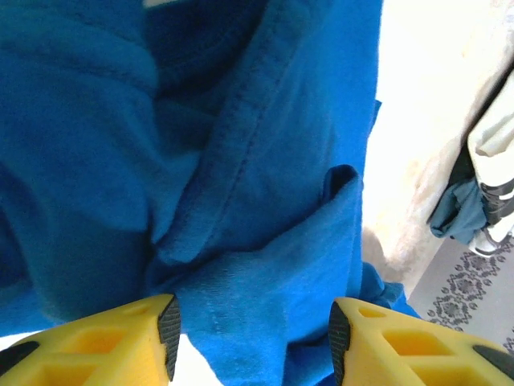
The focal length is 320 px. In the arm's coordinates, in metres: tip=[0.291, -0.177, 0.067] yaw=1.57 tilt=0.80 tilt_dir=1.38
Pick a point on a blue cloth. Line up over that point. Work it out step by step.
Blue cloth: pixel (459, 213)
Spot straight below the gripper: (159, 229)
Error right in the image ≈ 0.407 m
Error up in the image ≈ -0.180 m, after correcting for the viewing angle (in raw pixels, the point is above the landing spot)
Image right, in the arm's axes = (cos(yaw), sin(yaw)) = (cos(1.57), sin(1.57)) = (0.001, 1.000)
Image up, in the arm's axes = (-sin(yaw), cos(yaw)) = (-1.000, 0.001)
Move = error right × image right + error up × image up = 0.407 × (0.001, 1.000) + (-0.180) × (-1.000, 0.001) = (0.180, 0.407) m
New position = tip + move = (0.291, -0.177) + (0.180, 0.407) = (0.471, 0.230) m
Distance to move = √(0.180² + 0.407²) = 0.445 m
Lined up before moving (within 0.02 m)? 0.445 ≥ 0.02, so no
